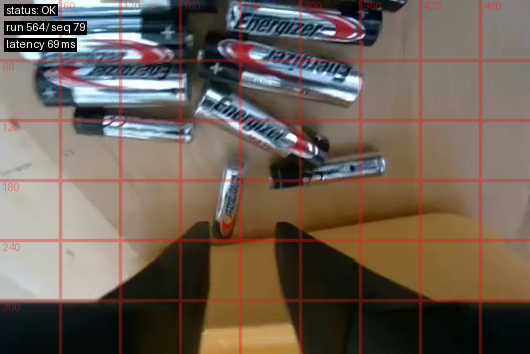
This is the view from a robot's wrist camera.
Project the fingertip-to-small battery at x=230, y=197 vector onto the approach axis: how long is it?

Roughly 3.2 cm ahead of the tips.

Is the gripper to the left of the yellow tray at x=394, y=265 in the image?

yes

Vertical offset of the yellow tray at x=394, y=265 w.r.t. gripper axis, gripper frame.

Offset is 1.1 cm down.

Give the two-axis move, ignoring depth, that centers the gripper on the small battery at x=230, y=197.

Move the gripper 0.6 cm to the left and 0.1 cm up.

